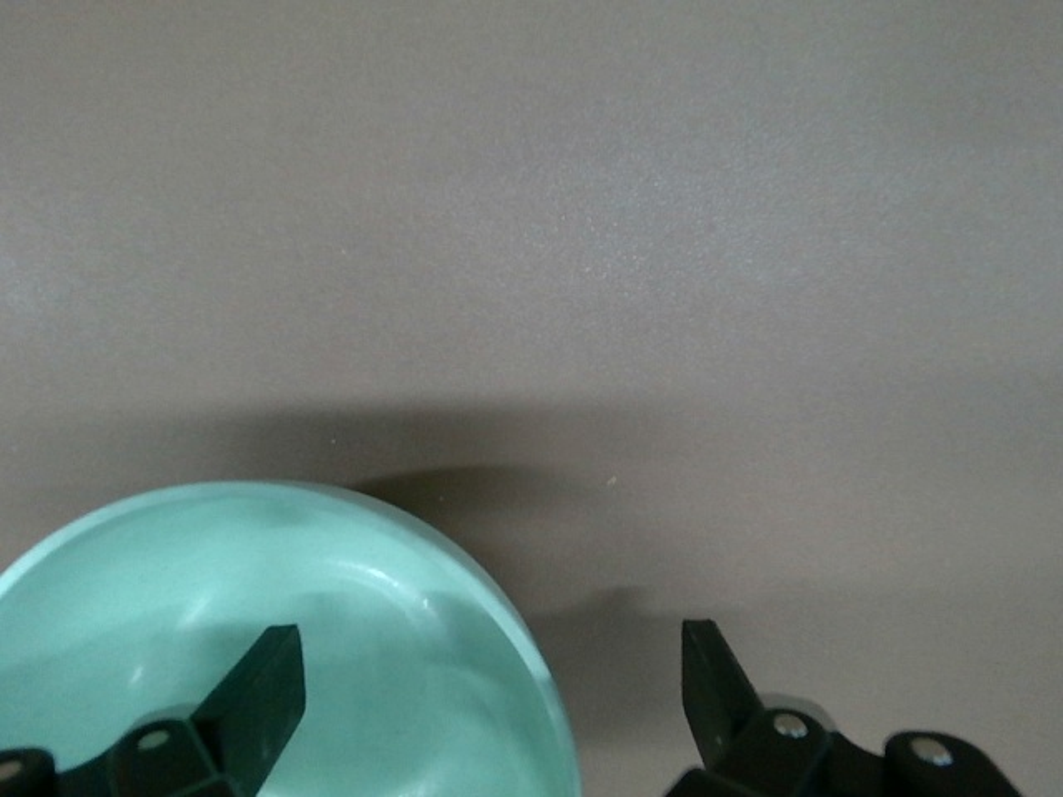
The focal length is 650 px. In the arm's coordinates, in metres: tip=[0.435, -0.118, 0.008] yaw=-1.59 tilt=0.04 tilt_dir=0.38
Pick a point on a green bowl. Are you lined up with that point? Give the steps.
Green bowl: at (333, 650)
Where the gripper would land: (493, 634)
Offset right in the picture ≈ -0.042 m
Offset up in the picture ≈ -0.005 m
Picture right, in the arm's axes = (cos(yaw), sin(yaw)) = (cos(-1.59), sin(-1.59)) = (-0.019, -1.000)
Picture up, in the arm's axes = (-sin(yaw), cos(yaw)) = (1.000, -0.019)
Move = offset right * picture right + offset up * picture up = -0.042 * (-0.019, -1.000) + (-0.005) * (1.000, -0.019) = (-0.004, 0.042) m
New position = tip + move = (0.435, -0.118) + (-0.004, 0.042) = (0.431, -0.076) m
Distance to move = sqrt((-0.004)^2 + 0.042^2) = 0.042 m
Lined up (within 0.02 m)? 0.042 >= 0.02, so no
